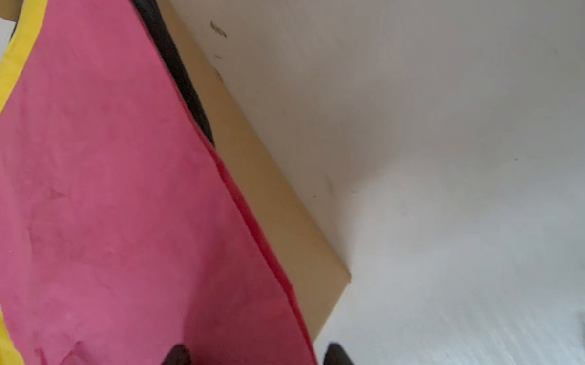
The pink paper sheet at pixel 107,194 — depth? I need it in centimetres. That's 11.1 cm.
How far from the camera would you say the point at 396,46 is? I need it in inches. 5.6 in from the camera.
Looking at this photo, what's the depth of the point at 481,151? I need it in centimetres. It's about 13.3 cm away.
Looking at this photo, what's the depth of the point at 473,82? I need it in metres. The camera is 0.133 m from the point at 473,82.
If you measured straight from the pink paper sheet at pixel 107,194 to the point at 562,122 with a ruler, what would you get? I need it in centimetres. I'd say 16.2 cm.
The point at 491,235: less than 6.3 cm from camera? no
